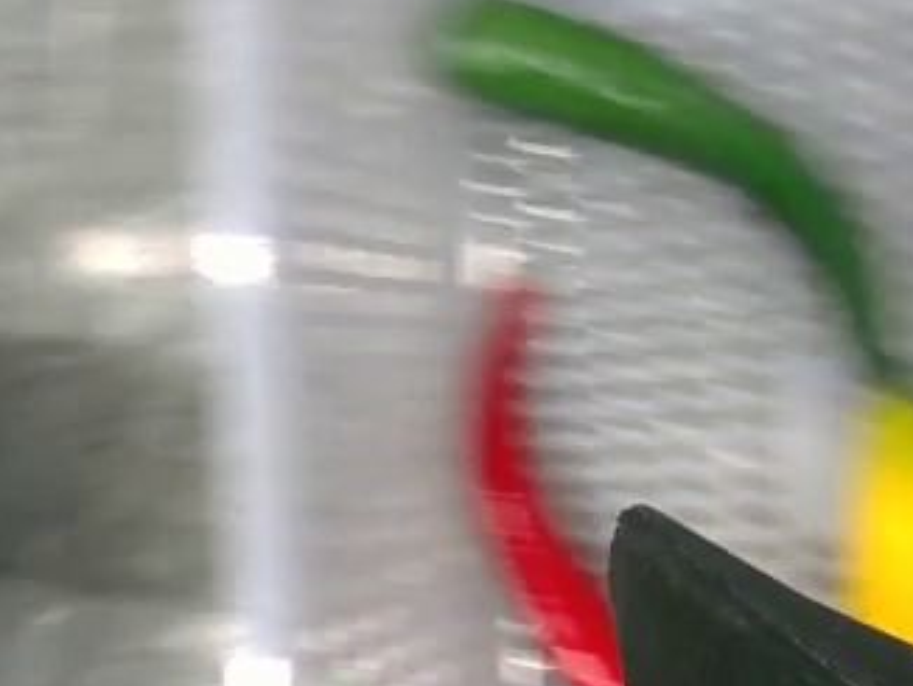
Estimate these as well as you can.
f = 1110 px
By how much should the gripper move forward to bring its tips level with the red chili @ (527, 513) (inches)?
3.7 inches.
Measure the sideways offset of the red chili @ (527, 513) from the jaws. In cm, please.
Right by 6.2 centimetres.
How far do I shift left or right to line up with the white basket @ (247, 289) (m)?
Left by 0.013 metres.
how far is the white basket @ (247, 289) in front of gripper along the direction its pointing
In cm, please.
10.1 centimetres.
